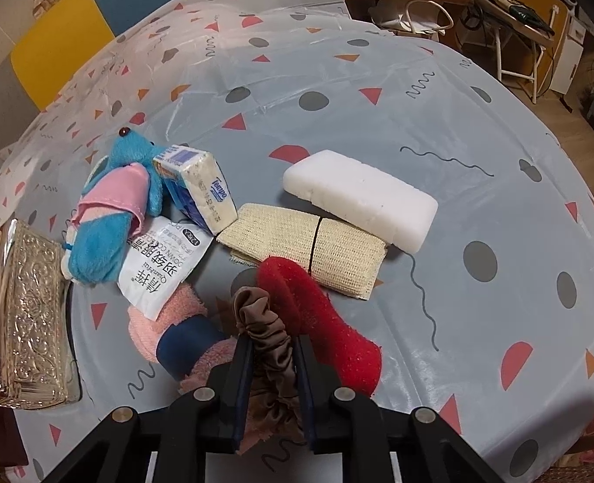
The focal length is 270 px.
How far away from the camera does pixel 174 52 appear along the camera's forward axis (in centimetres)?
29.5

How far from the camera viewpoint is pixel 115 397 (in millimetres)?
153

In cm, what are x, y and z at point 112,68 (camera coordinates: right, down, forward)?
(-37.6, -39.1, 38.4)

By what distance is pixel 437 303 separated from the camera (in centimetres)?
15.4

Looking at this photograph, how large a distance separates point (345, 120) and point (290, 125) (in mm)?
52

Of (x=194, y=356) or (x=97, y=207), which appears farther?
(x=97, y=207)

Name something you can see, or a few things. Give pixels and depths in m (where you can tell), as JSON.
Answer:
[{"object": "white foam block", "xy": [360, 197], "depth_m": 0.160}, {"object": "tissue pack", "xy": [200, 188], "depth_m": 0.154}, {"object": "embossed silver tissue box", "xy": [18, 315]}, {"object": "red sponge", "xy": [322, 315], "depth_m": 0.124}, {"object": "blue plush toy", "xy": [113, 219], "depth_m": 0.144}, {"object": "round table", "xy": [475, 150], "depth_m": 0.199}]

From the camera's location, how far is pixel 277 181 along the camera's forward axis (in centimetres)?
21.3

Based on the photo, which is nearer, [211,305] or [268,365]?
[268,365]

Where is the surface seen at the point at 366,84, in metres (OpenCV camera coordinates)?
(0.079, -0.173, 0.253)

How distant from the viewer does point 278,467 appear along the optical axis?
4.81 inches

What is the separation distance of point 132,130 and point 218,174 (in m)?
0.108

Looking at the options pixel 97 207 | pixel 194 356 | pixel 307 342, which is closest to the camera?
pixel 307 342

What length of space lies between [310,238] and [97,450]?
5.80 inches

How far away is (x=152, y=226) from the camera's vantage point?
17.5 cm

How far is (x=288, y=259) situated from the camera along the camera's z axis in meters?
0.145

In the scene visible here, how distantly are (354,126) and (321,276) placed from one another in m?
0.150

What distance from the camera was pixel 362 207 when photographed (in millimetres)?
158
